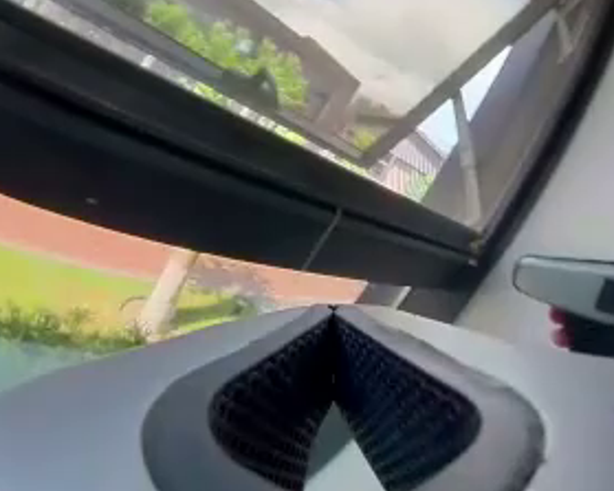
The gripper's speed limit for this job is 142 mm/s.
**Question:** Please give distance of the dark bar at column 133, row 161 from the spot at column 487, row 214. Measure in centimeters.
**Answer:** 58.8 centimeters

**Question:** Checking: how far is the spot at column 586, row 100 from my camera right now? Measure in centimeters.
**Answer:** 48.0 centimeters

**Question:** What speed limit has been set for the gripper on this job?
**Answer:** The gripper's speed limit is 142 mm/s.

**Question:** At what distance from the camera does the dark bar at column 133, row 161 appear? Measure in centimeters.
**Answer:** 22.0 centimeters

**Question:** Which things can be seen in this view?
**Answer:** There is a ribbed gripper, a dark window frame, a pale wall, a grey and black object at the right, and, outside, plants, grass, buildings and sky.

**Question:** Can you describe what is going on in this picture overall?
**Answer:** The camera looks past a dark, ribbed two-sided gripper toward a window with a dark frame, which appears tilted in the view. Outside there are green plants, a grassy area, a reddish-brown strip of ground, buildings and a cloudy sky. A pale wall and part of a grey and black object are on the right.

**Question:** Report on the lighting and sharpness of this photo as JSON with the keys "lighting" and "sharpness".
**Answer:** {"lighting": "bright daylight from outside", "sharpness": "somewhat blurry"}

